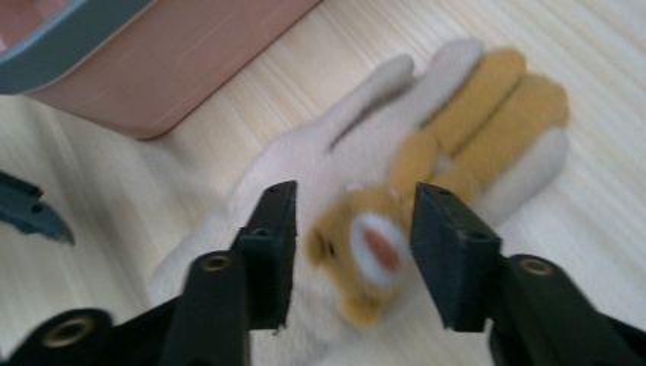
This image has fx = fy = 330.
Q: what's the real distance pixel <220, 121> to pixel <294, 217>
Tell me briefly.
A: The estimated distance from pixel <294, 217> to pixel <220, 121> is 0.125 m.
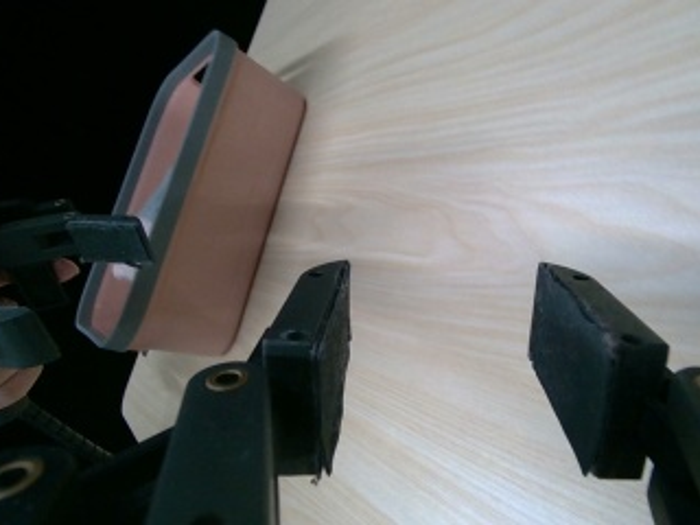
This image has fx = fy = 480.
Q: what's the real distance pixel <650, 309> to pixel <259, 121>
Tell me briefly.
A: The estimated distance from pixel <259, 121> to pixel <650, 309> is 0.336 m.
